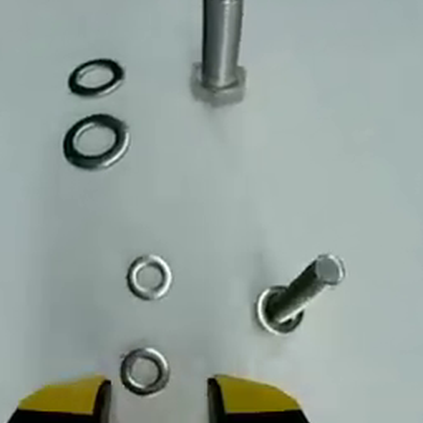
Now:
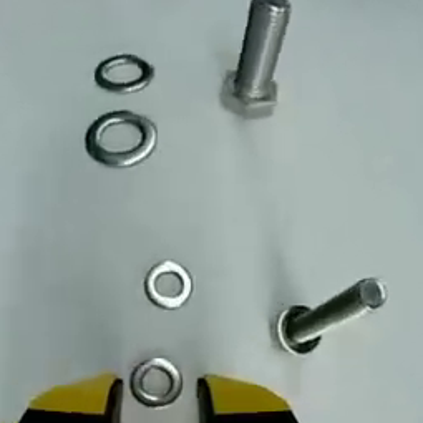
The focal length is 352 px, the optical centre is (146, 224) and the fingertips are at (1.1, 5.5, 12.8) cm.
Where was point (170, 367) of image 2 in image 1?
[157, 356]
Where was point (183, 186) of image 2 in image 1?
[158, 181]
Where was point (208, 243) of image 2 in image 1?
[186, 234]
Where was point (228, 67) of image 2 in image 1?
[194, 58]
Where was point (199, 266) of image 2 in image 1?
[180, 257]
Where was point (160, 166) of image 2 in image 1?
[135, 164]
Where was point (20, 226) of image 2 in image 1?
[10, 236]
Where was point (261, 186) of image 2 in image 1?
[234, 173]
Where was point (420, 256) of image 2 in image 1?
[401, 228]
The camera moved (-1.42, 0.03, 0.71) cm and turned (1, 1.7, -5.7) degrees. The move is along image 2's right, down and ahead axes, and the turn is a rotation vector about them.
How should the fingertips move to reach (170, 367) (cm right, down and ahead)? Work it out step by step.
Match in image 1: (157, 356)
Lens distortion: noticeable, but triangulation still works here
With the camera's turn undone = (157, 356) rotated by (-1, -1.7, 5.7) degrees = (133, 363)
Shift in x = 133 - 170 = -37 px
Pixels from centre = 133 - 146 = -13 px
Depth = (focal length * move right - pixels from centre * move ahead) / shift = (352 * (-1.42) - (-13) * 0.71) / (-37) = (-499.84 - (-9.23)) / (-37) = -490.61 / (-37) = 13.3 cm
Right of the camera ~ 1.0 cm
Down from the camera ~ 5.8 cm
Offset = (right, down, depth) - fingertips = (1.0, 5.8, 13.3) - (1.1, 5.5, 12.8) = (-0.1, 0.3, 0.5) cm
Between the fingers? maybe
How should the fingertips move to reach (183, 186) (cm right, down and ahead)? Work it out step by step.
Match in image 1: (158, 181)
Lens distortion: small
With the camera's turn undone = (158, 181) rotated by (-1, -1.7, 5.7) degrees = (151, 188)
Shift in x = 151 - 183 = -32 px
Pixels from centre = 151 - 146 = 5 px
Depth = (focal length * move right - pixels from centre * move ahead) / shift = (352 * (-1.42) - 5 * 0.71) / (-32) = (-499.84 - 3.55) / (-32) = -503.39 / (-32) = 15.7 cm
Right of the camera = (x - centre x) * depth / focal length = (183 - 146) * 15.7 / 352 = 1.7 cm
Down from the camera = (y - centre y) * depth / focal length = (186 - 224) * 15.7 / 352 = -1.7 cm
Offset = (right, down, depth) - fingertips = (1.7, -1.7, 15.7) - (1.1, 5.5, 12.8) = (0.6, -7.2, 2.9) cm
Between the fingers? no
